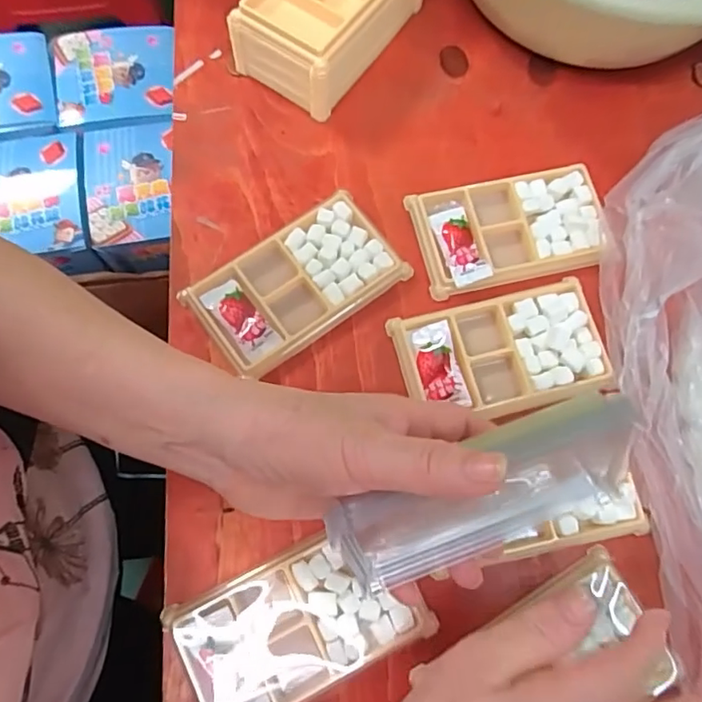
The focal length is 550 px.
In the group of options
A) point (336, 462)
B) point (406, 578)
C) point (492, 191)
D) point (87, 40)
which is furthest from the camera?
point (87, 40)

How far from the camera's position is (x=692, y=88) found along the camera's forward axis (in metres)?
0.43

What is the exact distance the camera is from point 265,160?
399mm

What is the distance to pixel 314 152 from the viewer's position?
0.41m

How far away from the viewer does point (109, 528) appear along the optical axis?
38.6 cm

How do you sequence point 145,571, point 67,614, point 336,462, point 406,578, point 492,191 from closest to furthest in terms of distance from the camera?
point 336,462
point 406,578
point 67,614
point 492,191
point 145,571

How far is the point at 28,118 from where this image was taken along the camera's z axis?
2.307ft

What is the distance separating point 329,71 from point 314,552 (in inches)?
12.32

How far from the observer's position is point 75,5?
1057 millimetres

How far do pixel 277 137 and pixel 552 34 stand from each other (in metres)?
0.22

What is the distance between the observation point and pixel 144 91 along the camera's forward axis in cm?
72.3

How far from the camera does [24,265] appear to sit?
29.4 centimetres

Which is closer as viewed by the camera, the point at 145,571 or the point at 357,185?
the point at 357,185

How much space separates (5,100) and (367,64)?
545mm

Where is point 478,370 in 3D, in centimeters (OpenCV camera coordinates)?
(8.6, 1.3, 37.1)

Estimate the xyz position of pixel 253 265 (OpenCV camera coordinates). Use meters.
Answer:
(-0.066, -0.058, 0.370)

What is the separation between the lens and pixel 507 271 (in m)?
0.38

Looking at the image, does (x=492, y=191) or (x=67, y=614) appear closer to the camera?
(x=67, y=614)

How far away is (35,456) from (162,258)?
396 mm

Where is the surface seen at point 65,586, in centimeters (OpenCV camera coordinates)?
(-17.7, 14.6, 34.1)

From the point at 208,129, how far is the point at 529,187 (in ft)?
0.79

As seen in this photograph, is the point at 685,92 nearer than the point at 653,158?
No

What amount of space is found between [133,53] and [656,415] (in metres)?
0.75
